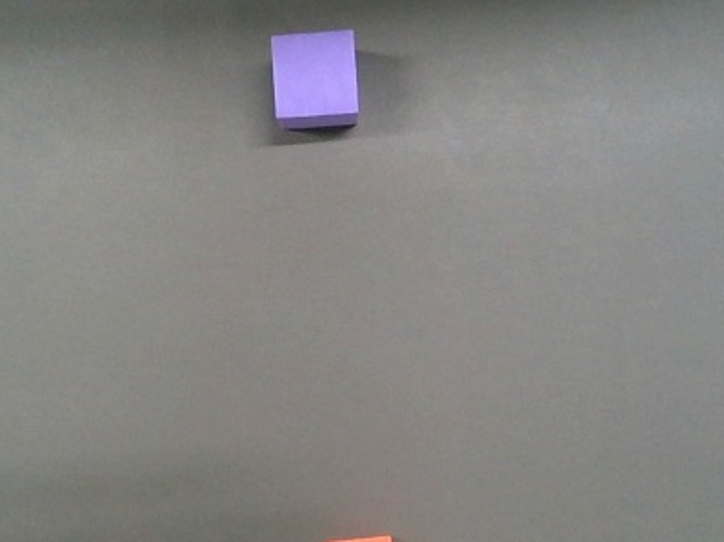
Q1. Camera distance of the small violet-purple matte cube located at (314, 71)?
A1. That's 20.7 in.

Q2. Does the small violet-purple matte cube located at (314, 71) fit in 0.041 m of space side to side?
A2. nope

